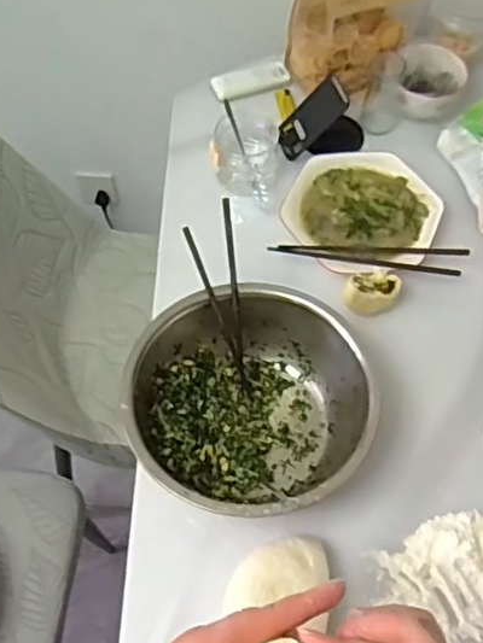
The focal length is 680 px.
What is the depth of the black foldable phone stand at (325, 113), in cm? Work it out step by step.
Endpoints: (283, 154), (357, 122)
Actual span ≈ 11.5 cm
Span in the image = sqrt((357 - 283)^2 + (154 - 122)^2) = 81 px
Distance = focal length * actual span / span in the image = 680 * 11.5 / 81 = 96.5 cm
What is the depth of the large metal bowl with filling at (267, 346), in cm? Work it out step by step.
Endpoints: (126, 400), (377, 400)
Actual span ≈ 27.7 cm
Span in the image = 377 - 126 = 251 px
Distance = focal length * actual span / span in the image = 680 * 27.7 / 251 = 75.0 cm
